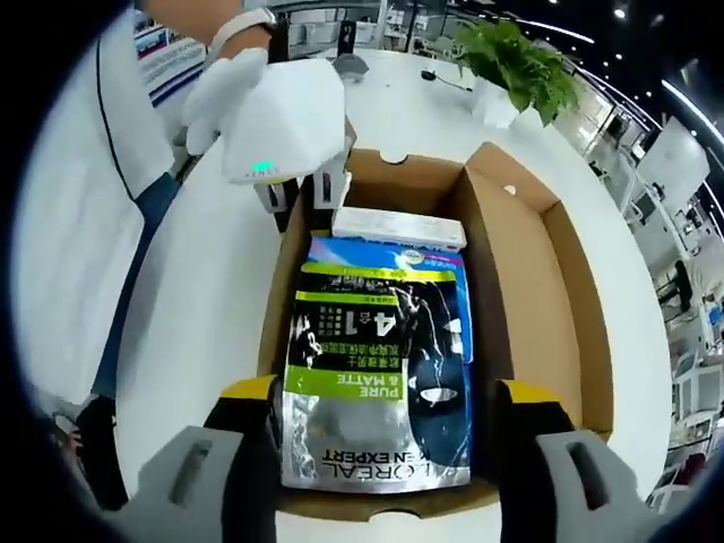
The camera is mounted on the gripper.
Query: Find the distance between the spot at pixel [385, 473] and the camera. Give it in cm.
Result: 11.6 centimetres
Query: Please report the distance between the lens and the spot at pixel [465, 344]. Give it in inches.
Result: 6.7 inches
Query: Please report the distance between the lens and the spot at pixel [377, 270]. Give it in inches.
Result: 7.5 inches
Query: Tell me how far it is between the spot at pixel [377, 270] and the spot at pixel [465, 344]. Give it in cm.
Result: 9.1 centimetres
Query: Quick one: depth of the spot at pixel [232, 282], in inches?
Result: 9.0 inches
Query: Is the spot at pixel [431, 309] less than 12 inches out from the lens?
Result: yes
